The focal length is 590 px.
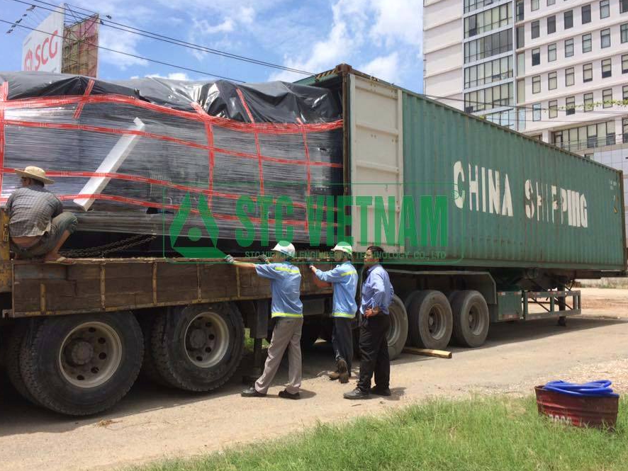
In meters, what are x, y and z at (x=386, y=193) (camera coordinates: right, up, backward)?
(1.02, 0.59, -8.35)

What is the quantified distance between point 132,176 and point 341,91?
11.3ft

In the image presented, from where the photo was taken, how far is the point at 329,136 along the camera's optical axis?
7.73 metres

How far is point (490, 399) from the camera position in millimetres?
5489

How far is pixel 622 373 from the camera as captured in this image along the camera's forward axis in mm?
7024

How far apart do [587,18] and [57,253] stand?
177ft

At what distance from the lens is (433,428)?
173 inches

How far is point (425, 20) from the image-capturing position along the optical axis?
6033 centimetres

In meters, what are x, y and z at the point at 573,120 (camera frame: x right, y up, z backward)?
(21.38, 9.45, -48.81)

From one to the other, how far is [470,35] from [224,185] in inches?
2182

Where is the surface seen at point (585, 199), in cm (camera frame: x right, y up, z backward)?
(624, 83, -1368)

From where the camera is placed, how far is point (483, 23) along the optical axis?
5542 cm

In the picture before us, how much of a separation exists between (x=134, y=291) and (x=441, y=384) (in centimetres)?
358

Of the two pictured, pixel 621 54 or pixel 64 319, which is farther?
pixel 621 54

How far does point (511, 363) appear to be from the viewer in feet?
27.2

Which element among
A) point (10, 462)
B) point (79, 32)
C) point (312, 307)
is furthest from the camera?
point (79, 32)

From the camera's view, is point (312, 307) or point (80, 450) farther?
point (312, 307)

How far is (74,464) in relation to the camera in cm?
406

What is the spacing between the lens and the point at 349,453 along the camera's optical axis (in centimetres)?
377

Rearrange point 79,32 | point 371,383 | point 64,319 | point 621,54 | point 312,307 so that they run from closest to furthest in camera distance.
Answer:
point 64,319, point 371,383, point 312,307, point 79,32, point 621,54

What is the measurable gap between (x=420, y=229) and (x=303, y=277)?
8.13 ft

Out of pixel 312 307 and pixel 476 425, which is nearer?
pixel 476 425

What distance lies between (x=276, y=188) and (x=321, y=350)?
3667 millimetres
